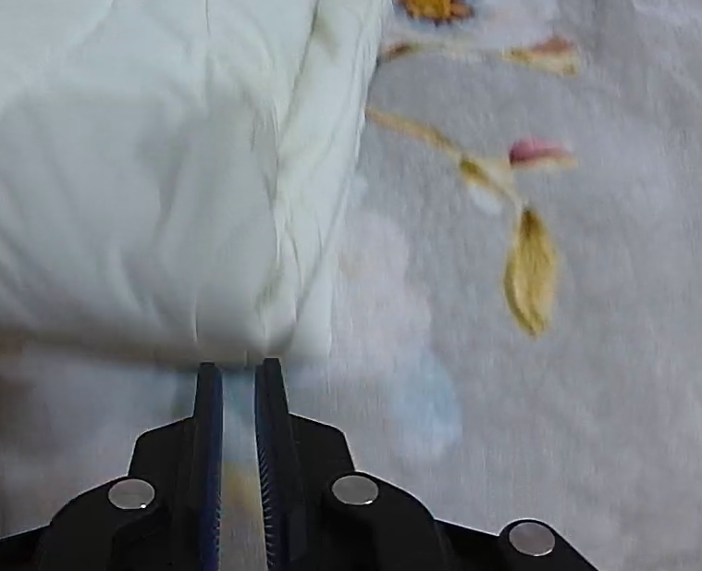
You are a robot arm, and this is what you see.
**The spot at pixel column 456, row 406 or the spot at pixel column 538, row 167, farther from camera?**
The spot at pixel column 538, row 167 is the more distant one.

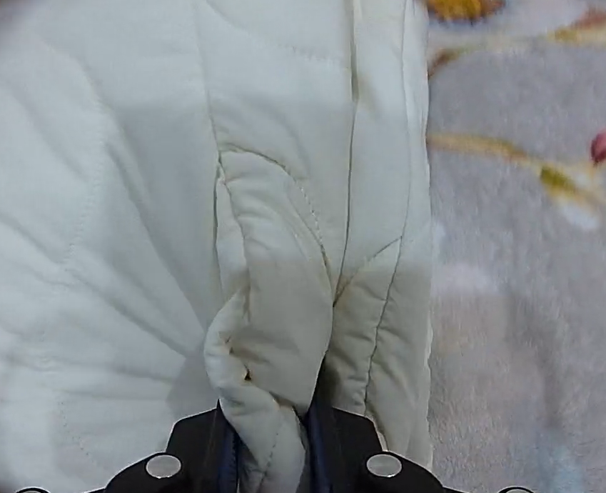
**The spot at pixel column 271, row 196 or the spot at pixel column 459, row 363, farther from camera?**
The spot at pixel column 459, row 363 is the more distant one.

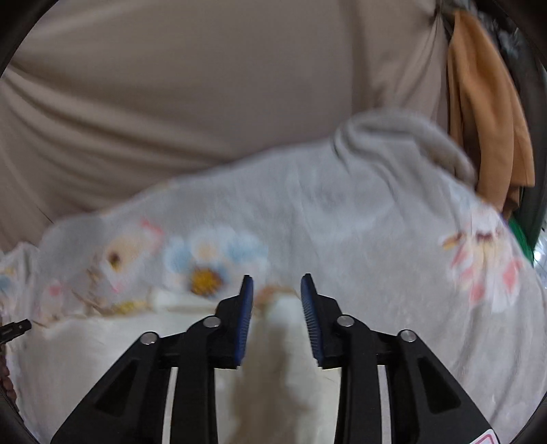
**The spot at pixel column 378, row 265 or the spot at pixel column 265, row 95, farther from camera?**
The spot at pixel column 265, row 95 is the more distant one.

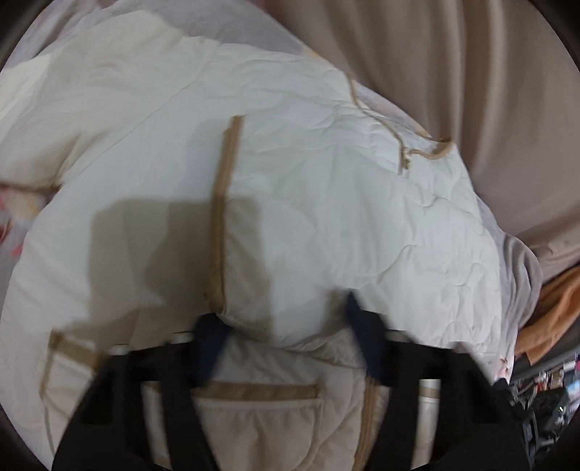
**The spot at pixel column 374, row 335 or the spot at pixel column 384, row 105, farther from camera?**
The spot at pixel column 384, row 105 is the more distant one.

